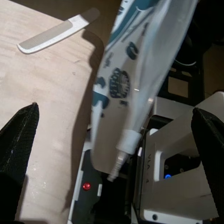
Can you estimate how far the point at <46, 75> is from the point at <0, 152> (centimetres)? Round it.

Straight line: 26 centimetres.

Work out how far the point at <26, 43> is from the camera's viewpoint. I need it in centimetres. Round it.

That's 34 centimetres.

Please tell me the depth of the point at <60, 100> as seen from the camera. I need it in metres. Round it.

I'd say 0.32 metres.

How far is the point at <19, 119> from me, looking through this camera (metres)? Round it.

0.10 metres.

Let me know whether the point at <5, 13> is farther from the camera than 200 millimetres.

Yes

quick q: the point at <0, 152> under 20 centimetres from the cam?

Yes

